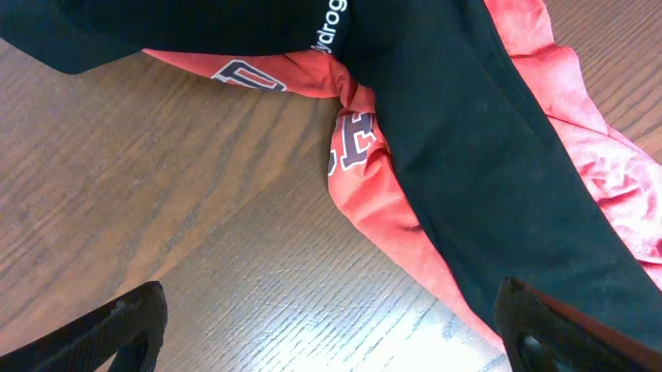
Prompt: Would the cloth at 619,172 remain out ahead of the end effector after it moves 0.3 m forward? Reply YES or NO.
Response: NO

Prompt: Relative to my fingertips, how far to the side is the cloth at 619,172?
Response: 0.217 m right

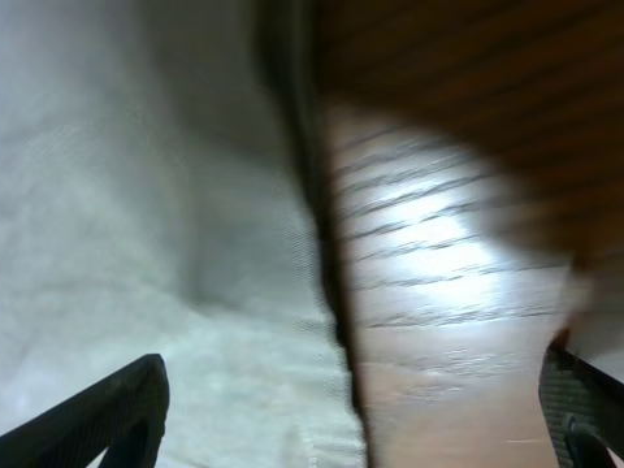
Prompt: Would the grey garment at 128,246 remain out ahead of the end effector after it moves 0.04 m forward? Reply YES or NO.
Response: NO

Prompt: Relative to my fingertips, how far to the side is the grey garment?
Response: 0.060 m left

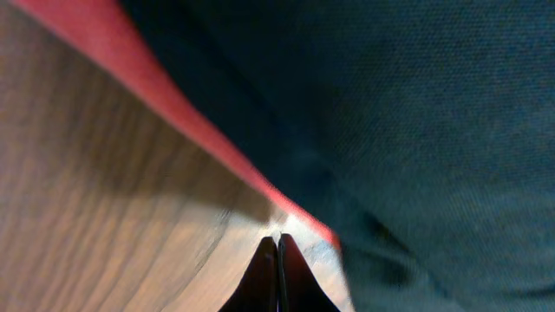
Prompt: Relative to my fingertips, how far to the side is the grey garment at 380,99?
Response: 0.026 m right

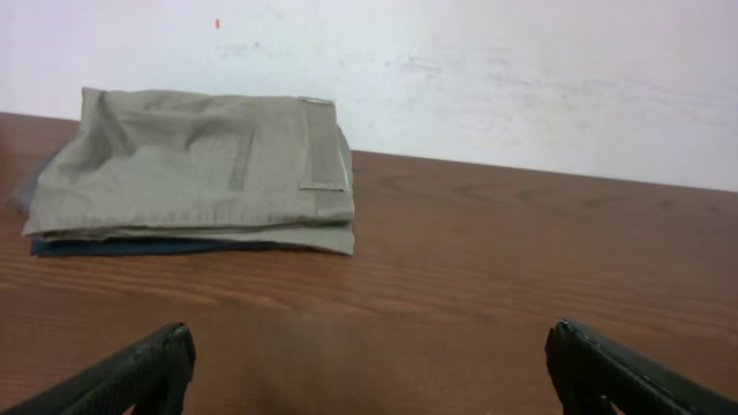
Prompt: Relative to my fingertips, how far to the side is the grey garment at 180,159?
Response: 0.188 m left

